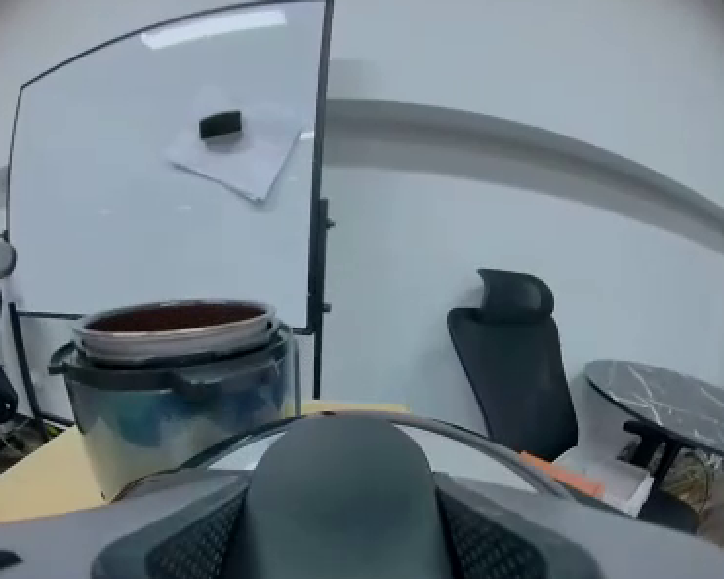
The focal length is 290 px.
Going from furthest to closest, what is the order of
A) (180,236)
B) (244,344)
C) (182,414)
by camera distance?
(180,236) → (244,344) → (182,414)

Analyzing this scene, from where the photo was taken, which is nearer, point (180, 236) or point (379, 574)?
point (379, 574)

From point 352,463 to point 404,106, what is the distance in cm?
94.5

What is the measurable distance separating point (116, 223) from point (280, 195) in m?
0.484

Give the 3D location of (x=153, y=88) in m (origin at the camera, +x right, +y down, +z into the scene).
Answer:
(-0.546, -0.565, 0.629)

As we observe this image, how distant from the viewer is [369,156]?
0.945m

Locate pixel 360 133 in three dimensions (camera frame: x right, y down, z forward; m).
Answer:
(-0.003, -0.516, 0.935)

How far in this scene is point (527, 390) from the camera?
31.40 inches

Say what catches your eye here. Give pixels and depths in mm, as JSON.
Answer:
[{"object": "black handle", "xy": [196, 385], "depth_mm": 182}]

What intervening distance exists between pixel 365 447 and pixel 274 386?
0.578 feet

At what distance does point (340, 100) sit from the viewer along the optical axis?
2.598 ft

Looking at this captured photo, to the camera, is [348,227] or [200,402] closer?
[200,402]

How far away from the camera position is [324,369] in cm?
102.3

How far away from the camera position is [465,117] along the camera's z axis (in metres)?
0.830

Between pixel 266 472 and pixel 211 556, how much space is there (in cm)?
3.0

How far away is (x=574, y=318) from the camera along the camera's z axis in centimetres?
100.5

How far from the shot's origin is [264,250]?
2.252 feet

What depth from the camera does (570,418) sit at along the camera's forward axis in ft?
2.679
